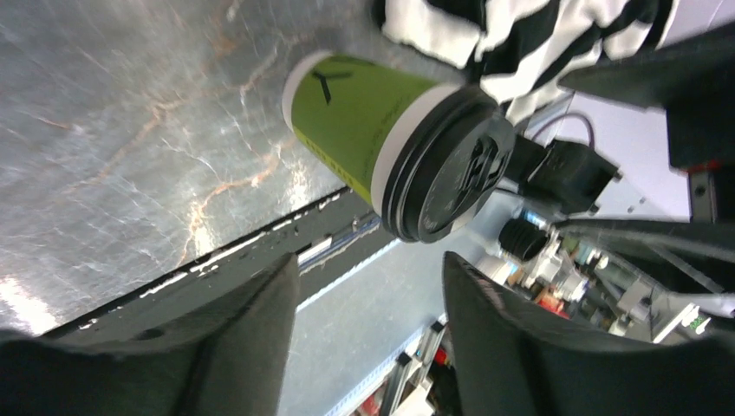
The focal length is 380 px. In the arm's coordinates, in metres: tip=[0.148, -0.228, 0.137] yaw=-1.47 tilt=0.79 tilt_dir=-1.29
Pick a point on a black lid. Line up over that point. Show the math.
Black lid: at (455, 153)
Going straight down, the gripper lands at: (212, 134)
Error right in the image ≈ 0.061 m
Error up in the image ≈ 0.017 m (measured in the arm's xy plane; from this camera angle, the point appears below the landing spot)
Image right, in the arm's axes = (cos(yaw), sin(yaw)) = (cos(-1.47), sin(-1.47)) = (0.101, -0.995)
Image up, in the arm's axes = (-sin(yaw), cos(yaw)) = (0.995, 0.101)
Move = error right · image right + error up · image up = 0.061 · (0.101, -0.995) + 0.017 · (0.995, 0.101) = (0.023, -0.059) m
New position = tip + move = (0.148, -0.228) + (0.023, -0.059) = (0.171, -0.287) m
Distance to move = √(0.023² + (-0.059)²) = 0.063 m
Lined up already (within 0.02 m)? 0.063 ≥ 0.02, so no
